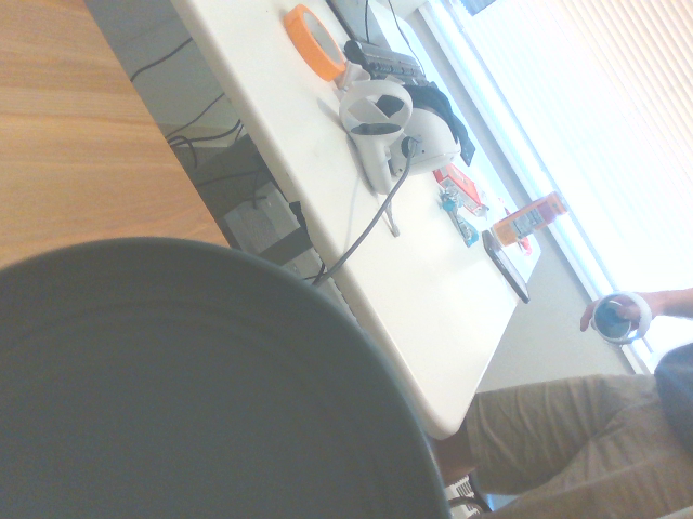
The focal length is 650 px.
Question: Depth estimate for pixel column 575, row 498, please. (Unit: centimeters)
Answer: 104.7 cm, roughly.

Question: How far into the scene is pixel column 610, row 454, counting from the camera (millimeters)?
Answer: Pixel column 610, row 454 sits about 1080 mm away.

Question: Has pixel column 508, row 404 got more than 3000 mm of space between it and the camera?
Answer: No

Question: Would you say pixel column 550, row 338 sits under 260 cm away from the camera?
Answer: Yes

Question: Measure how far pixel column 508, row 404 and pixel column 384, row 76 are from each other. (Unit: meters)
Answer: They're about 0.676 m apart.

